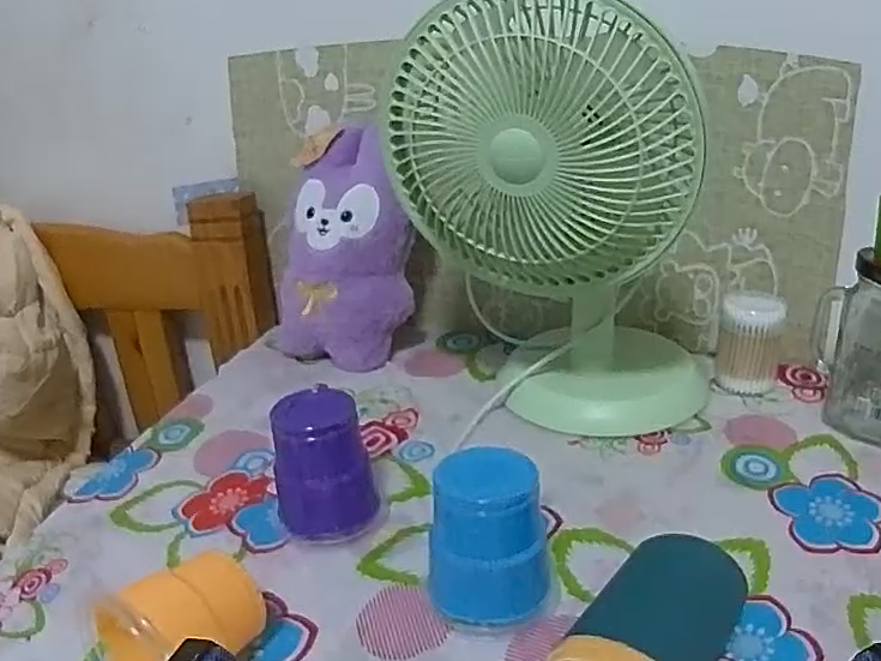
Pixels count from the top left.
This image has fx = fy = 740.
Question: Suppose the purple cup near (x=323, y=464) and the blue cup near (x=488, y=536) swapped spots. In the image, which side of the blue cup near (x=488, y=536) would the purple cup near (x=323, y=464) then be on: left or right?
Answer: Right

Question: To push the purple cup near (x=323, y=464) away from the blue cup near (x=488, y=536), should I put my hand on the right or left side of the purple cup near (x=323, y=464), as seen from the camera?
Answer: Right

